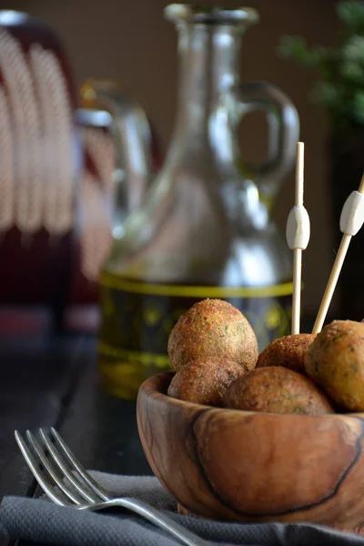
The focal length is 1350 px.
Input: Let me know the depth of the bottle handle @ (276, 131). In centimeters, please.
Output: 77.3 cm
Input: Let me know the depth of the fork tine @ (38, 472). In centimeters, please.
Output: 53.7 cm
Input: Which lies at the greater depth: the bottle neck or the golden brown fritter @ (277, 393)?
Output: the bottle neck
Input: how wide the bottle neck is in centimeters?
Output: 3.3 cm
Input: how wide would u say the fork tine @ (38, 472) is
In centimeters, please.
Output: 0.3 cm
